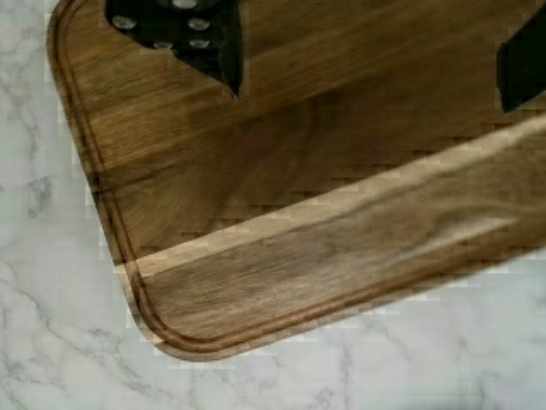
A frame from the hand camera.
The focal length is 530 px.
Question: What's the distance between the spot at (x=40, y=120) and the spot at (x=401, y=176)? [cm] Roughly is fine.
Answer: I get 29 cm.

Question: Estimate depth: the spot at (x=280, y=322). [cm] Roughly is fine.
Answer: The depth is 39 cm.

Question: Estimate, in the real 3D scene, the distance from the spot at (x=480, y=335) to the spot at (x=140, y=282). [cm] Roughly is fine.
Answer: Close to 25 cm.

